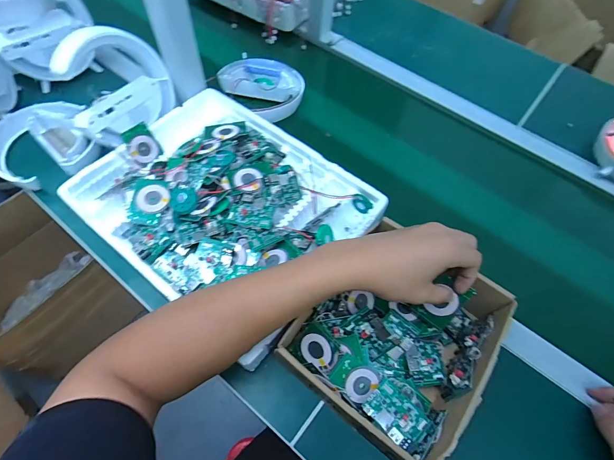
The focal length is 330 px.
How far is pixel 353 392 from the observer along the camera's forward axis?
34.4cm

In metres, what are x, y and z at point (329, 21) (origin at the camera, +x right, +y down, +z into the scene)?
(0.044, -0.427, 0.711)

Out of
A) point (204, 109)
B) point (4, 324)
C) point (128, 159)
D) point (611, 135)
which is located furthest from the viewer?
point (4, 324)

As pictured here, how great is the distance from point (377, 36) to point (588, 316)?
71.0cm

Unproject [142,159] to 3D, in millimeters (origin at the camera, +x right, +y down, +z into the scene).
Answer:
(-240, -101, 481)

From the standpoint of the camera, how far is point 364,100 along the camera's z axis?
2.677 ft

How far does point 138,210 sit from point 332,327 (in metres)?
0.28

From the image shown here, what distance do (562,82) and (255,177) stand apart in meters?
0.64

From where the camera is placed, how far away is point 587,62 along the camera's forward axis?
1.19 metres

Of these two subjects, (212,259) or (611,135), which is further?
(611,135)

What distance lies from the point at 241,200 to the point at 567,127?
0.62 m

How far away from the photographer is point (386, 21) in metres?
0.79

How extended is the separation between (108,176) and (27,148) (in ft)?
0.57

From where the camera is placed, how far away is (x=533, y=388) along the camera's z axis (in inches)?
15.84

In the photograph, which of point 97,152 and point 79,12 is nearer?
point 97,152

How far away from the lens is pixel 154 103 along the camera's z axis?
50.6 cm

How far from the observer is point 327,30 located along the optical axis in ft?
2.32

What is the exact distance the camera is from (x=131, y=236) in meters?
0.41

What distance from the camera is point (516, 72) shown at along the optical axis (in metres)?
0.70

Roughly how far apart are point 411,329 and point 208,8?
2.495 feet

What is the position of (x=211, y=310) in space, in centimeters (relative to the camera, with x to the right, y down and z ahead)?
(-9.1, 7.7, 30.9)

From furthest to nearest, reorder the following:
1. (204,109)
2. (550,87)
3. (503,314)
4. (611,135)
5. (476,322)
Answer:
(550,87) → (611,135) → (204,109) → (476,322) → (503,314)

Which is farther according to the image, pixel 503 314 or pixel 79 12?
pixel 79 12
